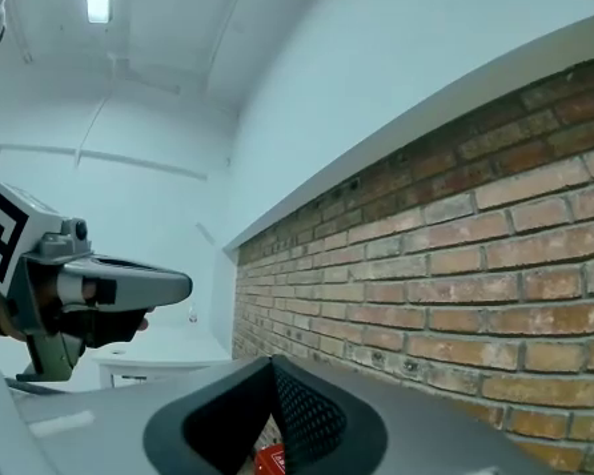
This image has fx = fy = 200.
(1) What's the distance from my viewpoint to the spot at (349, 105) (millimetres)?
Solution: 509 millimetres
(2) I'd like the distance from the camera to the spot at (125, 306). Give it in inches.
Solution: 4 inches
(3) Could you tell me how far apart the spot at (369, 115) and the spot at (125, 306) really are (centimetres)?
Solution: 56 centimetres
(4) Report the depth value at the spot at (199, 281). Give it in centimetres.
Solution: 147 centimetres
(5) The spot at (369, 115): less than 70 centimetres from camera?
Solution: yes
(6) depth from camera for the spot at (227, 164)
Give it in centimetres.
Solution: 184 centimetres
